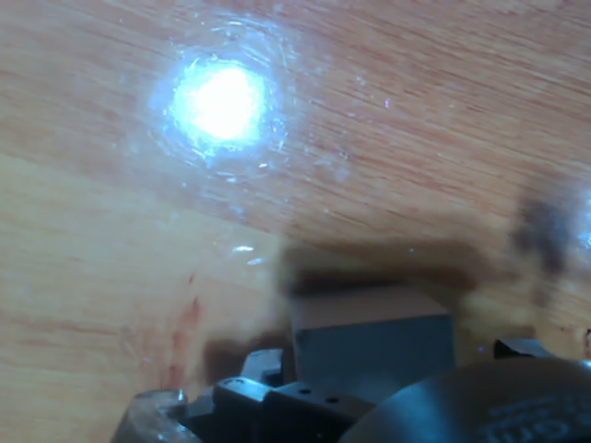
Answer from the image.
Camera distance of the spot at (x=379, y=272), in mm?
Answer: Depth: 272 mm.
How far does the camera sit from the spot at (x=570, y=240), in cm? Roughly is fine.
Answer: 28 cm.
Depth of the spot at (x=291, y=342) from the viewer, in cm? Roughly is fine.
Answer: Estimated at 27 cm.
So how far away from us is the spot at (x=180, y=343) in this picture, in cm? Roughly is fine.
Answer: That's 27 cm.
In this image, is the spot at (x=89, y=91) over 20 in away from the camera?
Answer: Nope
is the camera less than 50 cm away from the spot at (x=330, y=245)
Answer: Yep
